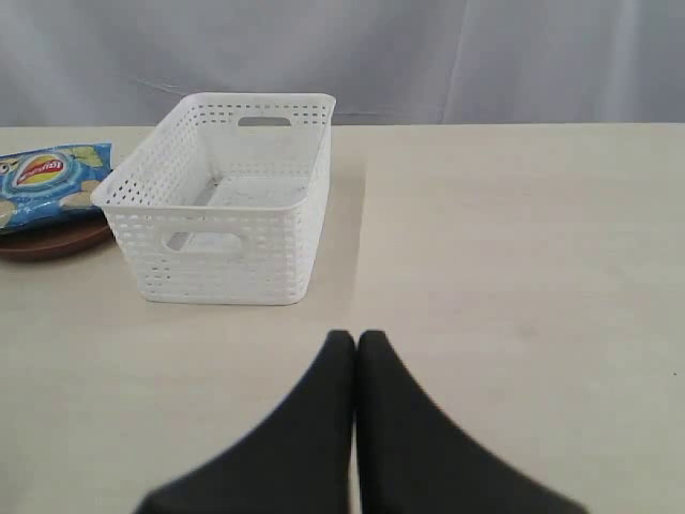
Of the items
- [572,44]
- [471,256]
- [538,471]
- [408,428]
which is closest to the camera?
[408,428]

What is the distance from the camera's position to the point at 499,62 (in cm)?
90.8

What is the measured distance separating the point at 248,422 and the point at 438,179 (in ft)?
1.080

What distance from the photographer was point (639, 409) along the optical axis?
31.4cm

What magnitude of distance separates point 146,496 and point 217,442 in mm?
44

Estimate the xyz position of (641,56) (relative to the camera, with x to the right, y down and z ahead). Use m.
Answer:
(0.496, -0.298, 0.881)

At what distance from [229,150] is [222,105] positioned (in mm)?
48

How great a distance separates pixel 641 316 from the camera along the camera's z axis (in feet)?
1.237

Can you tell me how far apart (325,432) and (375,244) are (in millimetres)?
386

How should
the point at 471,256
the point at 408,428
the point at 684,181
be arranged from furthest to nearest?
the point at 684,181
the point at 471,256
the point at 408,428

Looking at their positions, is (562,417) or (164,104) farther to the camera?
(164,104)

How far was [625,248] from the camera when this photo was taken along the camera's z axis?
0.442 meters

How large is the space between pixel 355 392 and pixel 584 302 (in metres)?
0.343

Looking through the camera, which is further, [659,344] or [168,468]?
[659,344]

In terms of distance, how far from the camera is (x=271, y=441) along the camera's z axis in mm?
71

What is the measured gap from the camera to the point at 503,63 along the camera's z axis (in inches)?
35.78

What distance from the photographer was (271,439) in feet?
0.235

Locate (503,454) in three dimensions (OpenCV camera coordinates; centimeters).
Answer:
(8.9, 12.0, 29.3)

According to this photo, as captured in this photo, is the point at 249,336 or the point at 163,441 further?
the point at 249,336

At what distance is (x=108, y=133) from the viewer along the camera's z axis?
0.671m

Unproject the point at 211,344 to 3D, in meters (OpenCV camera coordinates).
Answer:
(-0.091, 0.075, 0.368)

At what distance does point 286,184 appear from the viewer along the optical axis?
54.4 cm

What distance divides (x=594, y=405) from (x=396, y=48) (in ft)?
2.423
